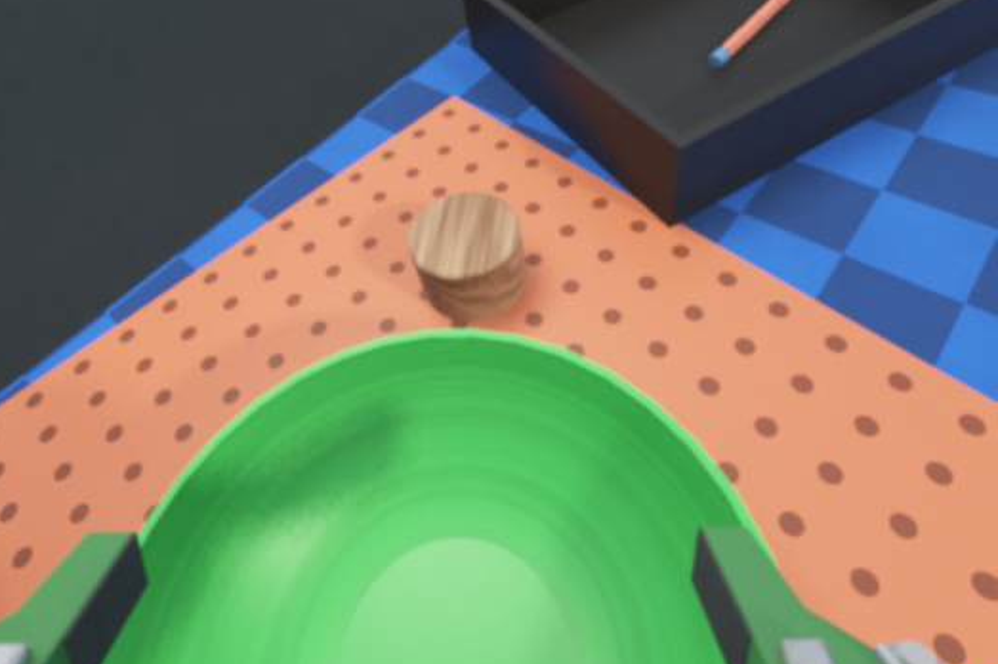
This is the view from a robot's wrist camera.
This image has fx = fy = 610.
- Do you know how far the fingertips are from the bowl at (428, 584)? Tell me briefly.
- The bowl lies roughly 12 cm from the fingertips.
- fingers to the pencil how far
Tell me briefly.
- Distance from the fingertips to the pencil: 37 cm.
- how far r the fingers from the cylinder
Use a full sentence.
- From the end effector fingertips to the cylinder it is 16 cm.
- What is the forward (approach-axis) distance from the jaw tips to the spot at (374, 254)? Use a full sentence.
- Only counting the approach direction, the spot at (374, 254) is forward of the fingertip plane by 21 cm.
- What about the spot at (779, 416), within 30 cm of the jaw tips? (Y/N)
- Y.
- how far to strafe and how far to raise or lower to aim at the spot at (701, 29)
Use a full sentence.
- To point right at the spot at (701, 29), I need to shift 16 cm to the right and 10 cm up.
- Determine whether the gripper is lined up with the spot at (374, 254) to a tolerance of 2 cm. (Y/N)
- N.
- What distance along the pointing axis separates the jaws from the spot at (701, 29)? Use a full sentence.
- Projected onto the approach axis, the distance from the fingertips to the spot at (701, 29) comes to 33 cm.
